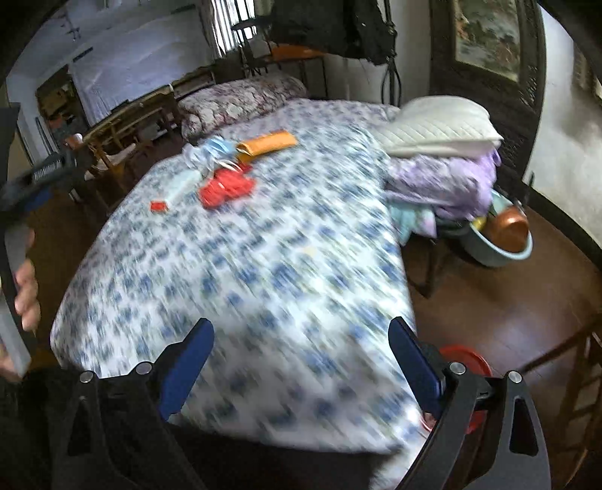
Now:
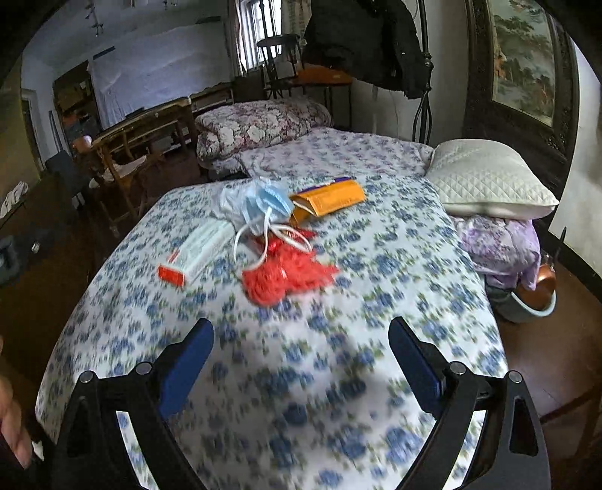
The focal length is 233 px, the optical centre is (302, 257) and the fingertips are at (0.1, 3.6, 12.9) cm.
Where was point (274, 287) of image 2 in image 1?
[215, 192]
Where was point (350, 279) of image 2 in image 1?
[271, 189]
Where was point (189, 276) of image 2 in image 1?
[170, 203]
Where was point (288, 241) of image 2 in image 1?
[225, 166]
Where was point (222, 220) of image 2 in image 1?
[193, 169]
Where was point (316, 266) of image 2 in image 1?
[242, 179]
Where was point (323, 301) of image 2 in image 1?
[250, 202]
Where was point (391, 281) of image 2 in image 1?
[297, 187]
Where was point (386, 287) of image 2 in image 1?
[292, 190]
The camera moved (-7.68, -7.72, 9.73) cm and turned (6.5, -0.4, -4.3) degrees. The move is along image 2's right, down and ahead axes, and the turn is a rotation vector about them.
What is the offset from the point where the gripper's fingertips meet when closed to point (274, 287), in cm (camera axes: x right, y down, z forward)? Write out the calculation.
In image 1: (215, 192)
Lens distortion: too large to triangulate
Estimated depth ~ 17.2 cm
Right of the camera = (x - centre x) * depth / focal length = (274 - 302) * 17.2 / 233 = -2.1 cm
Down from the camera = (y - centre y) * depth / focal length = (287 - 257) * 17.2 / 233 = 2.2 cm
Offset = (right, down, depth) - fingertips = (-2.1, 2.2, 17.2) - (0.1, 3.6, 12.9) = (-2.2, -1.4, 4.3) cm
Would the fingertips close on that exact spot? no
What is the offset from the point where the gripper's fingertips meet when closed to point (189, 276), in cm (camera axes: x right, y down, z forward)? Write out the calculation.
In image 1: (170, 203)
Lens distortion: too large to triangulate
Estimated depth ~ 20.8 cm
Right of the camera ~ -11.0 cm
Down from the camera ~ 1.8 cm
Offset = (right, down, depth) - fingertips = (-11.0, 1.8, 20.8) - (0.1, 3.6, 12.9) = (-11.1, -1.8, 7.9) cm
Would the fingertips close on that exact spot? no
